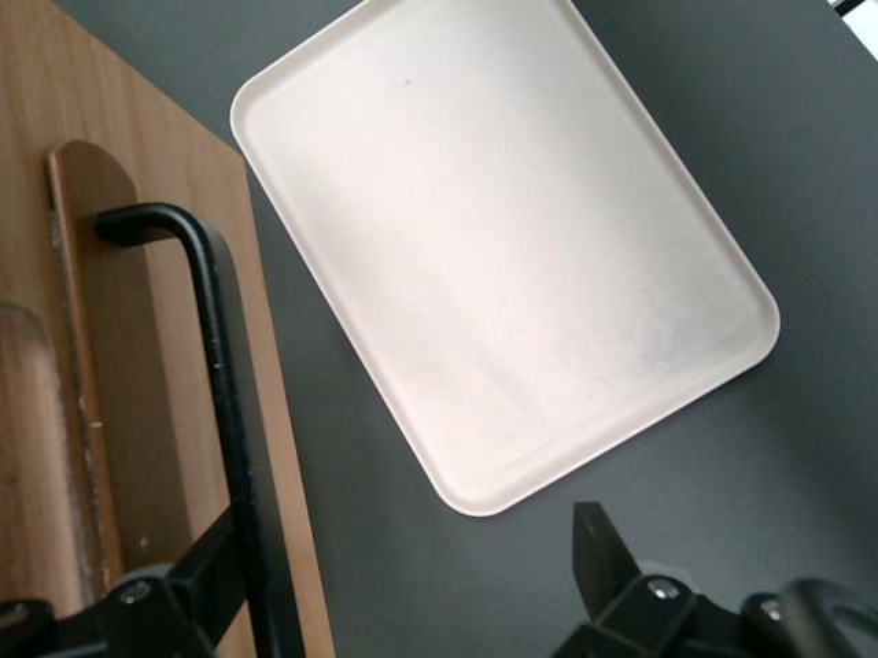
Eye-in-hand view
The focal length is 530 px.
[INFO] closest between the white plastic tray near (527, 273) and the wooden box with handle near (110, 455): the wooden box with handle
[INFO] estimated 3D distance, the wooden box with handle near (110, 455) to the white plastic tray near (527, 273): 0.304m
